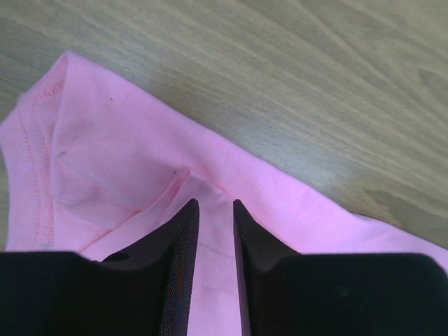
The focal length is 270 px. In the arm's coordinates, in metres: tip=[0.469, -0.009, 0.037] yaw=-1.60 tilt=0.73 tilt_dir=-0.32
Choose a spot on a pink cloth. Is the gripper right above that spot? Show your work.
Pink cloth: at (105, 162)
Going straight down, the gripper lands at: (206, 190)
Error right in the picture ~ -0.059 m
Error up in the picture ~ 0.020 m
Picture right, in the arm's axes = (cos(yaw), sin(yaw)) = (cos(-1.60), sin(-1.60)) = (-0.029, -1.000)
Picture up, in the arm's axes = (-sin(yaw), cos(yaw)) = (1.000, -0.029)
Move = error right * picture right + error up * picture up = -0.059 * (-0.029, -1.000) + 0.020 * (1.000, -0.029) = (0.022, 0.058) m
Goal = tip + move = (0.469, -0.009) + (0.022, 0.058) = (0.491, 0.049) m
Distance to move = sqrt(0.022**2 + 0.058**2) = 0.062 m
Lined up (within 0.02 m)? 0.062 >= 0.02, so no
